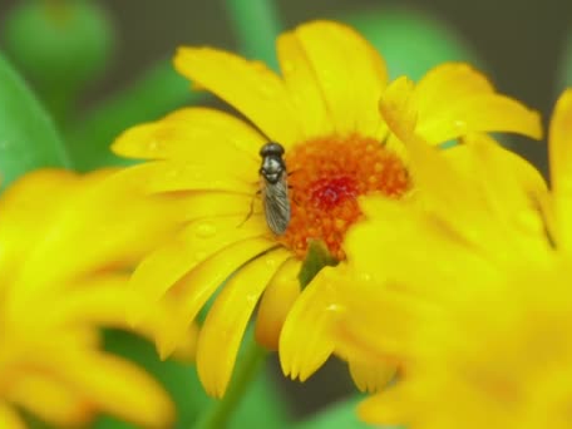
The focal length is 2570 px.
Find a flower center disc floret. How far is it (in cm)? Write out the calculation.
Location: (336, 187)
Opposite edges: (281, 241), (380, 143)
Apparent span = √((380 − 281)² + (241 − 143)²) = 139 px
Physical span ≈ 1.2 cm
Distance from the camera = focal length × physical span / apparent span = 2570 × 1.2 / 139 = 22.2 cm
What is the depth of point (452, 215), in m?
0.193
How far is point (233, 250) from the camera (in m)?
0.220
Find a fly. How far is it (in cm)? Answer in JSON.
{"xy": [275, 187], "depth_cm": 22.1}
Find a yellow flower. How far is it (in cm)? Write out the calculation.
Location: (312, 161)
Opposite edges: (136, 311), (467, 67)
Apparent span = √((467 − 136)² + (311 − 67)²) = 411 px
Physical span ≈ 3.6 cm
Distance from the camera = focal length × physical span / apparent span = 2570 × 3.6 / 411 = 22.5 cm
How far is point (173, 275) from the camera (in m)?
0.212
